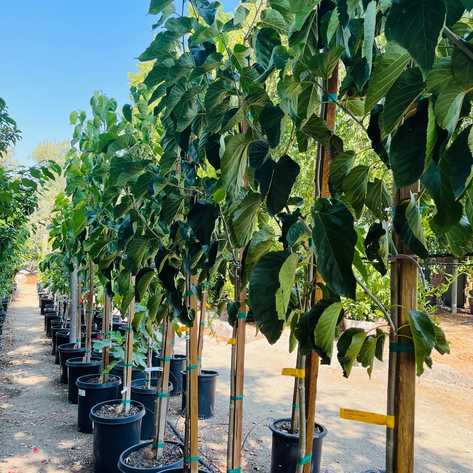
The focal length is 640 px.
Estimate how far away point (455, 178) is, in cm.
182.0
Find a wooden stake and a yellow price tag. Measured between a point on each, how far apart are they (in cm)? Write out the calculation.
Wooden stake: pixel (128, 356), depth ≈ 411.9 cm
Yellow price tag: pixel (368, 417), depth ≈ 222.7 cm
Difference in the image plane ≈ 115.9 cm
Depth difference = 411.9 - 222.7 = 189.2 cm
Straight-line distance = √(difference in the image plane² + depth difference²) = √(115.9² + 189.2²) = 221.9 cm
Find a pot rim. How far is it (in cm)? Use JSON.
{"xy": [293, 435], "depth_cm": 360.8}
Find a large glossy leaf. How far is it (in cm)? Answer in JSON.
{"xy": [335, 245], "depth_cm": 199.0}
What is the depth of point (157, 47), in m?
2.703
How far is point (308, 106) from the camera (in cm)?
218.1
